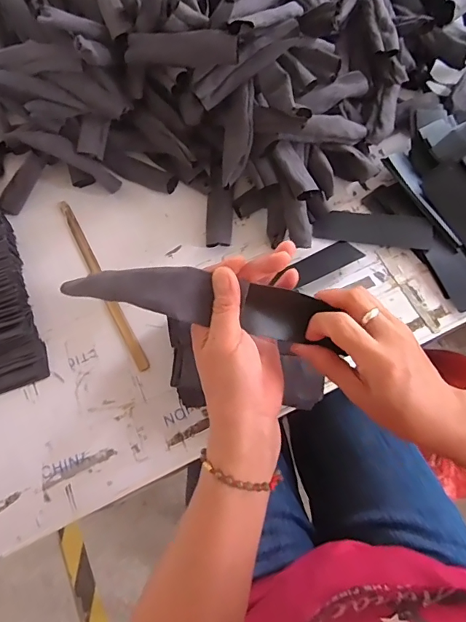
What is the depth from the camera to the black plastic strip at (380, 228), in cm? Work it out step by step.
Edge pixels: (313, 223), (433, 236)
Actual size across the view ≈ 16.1 cm
Apparent size = √((433 - 313)² + (236 - 223)²) = 121 px
Focal length ≈ 430 px
Depth = focal length × actual size / apparent size = 430 × 16.1 / 121 = 57.2 cm
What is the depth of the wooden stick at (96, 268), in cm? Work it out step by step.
Edge pixels: (60, 202), (146, 371)
Actual size across the view ≈ 24.8 cm
Apparent size = √((146 - 60)² + (371 - 202)²) = 190 px
Depth = focal length × actual size / apparent size = 430 × 24.8 / 190 = 56.1 cm
